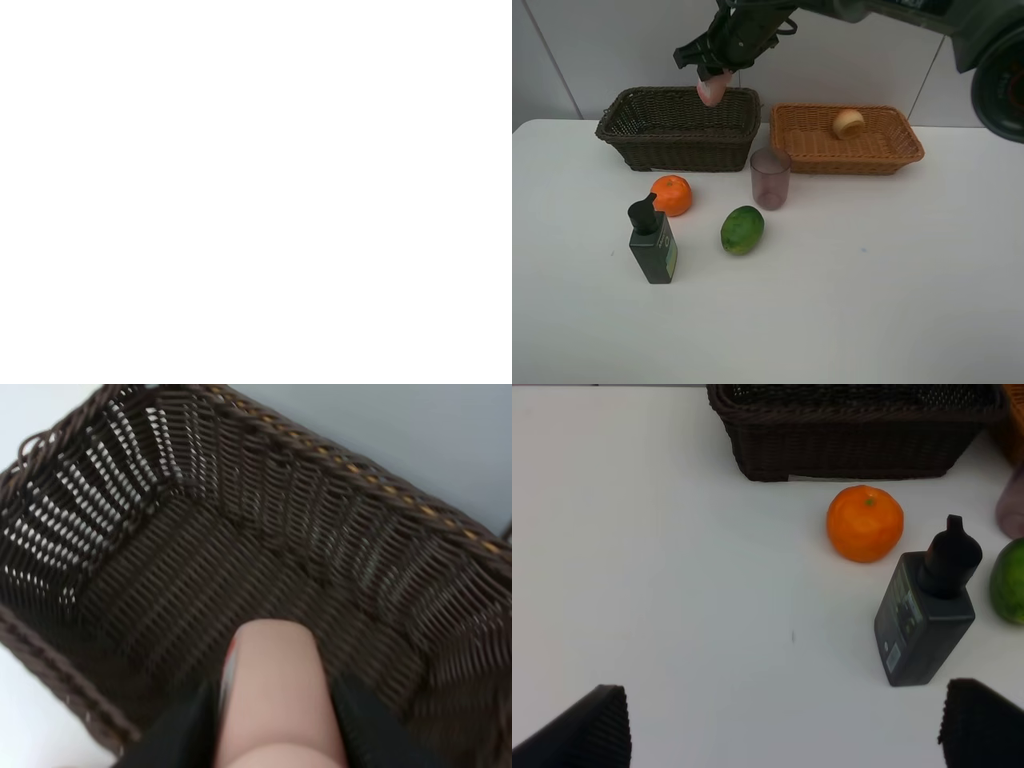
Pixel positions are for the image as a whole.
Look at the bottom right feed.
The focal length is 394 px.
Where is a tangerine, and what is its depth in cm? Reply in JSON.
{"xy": [864, 523], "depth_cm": 39.3}
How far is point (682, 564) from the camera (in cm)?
42.1
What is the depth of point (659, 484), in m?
0.490
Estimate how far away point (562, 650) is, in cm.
36.3
